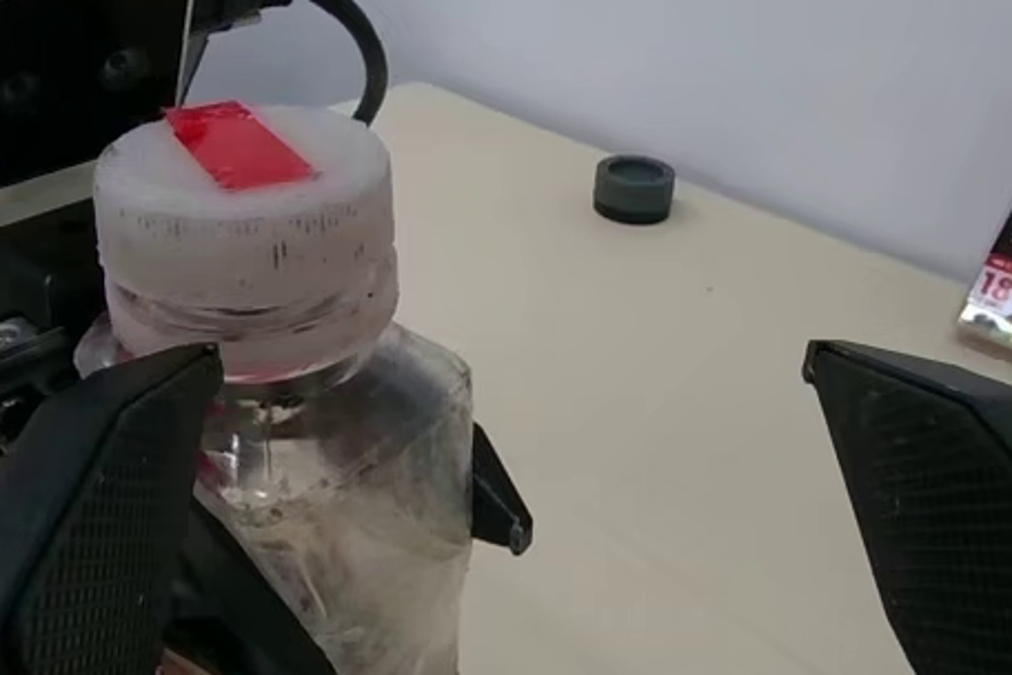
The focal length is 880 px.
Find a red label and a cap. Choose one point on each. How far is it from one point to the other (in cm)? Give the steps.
Red label: pixel (238, 149), depth ≈ 12.0 cm
Cap: pixel (631, 183), depth ≈ 70.4 cm
Difference across the image ≈ 20.3 cm
Depth difference = 70.4 - 12.0 = 58.4 cm
Total distance = √(difference across the image² + depth difference²) = √(20.3² + 58.4²) = 61.8 cm
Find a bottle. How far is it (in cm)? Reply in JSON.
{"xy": [243, 220], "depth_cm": 10.9}
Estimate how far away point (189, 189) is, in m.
0.111
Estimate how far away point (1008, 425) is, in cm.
7.2
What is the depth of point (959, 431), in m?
0.075
